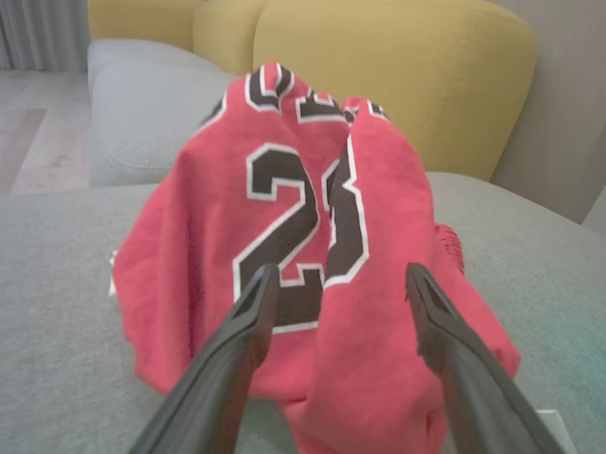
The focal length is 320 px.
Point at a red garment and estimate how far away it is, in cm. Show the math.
Location: (280, 166)
Edges: (258, 397), (417, 156)
Size in pixels = √((417 - 258)² + (397 - 156)²) = 289 px
Physical size ≈ 12.7 cm
Depth = focal length × physical size / size in pixels = 320 × 12.7 / 289 = 14.1 cm
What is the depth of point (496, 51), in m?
0.627
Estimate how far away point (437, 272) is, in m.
0.154
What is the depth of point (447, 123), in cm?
67.4
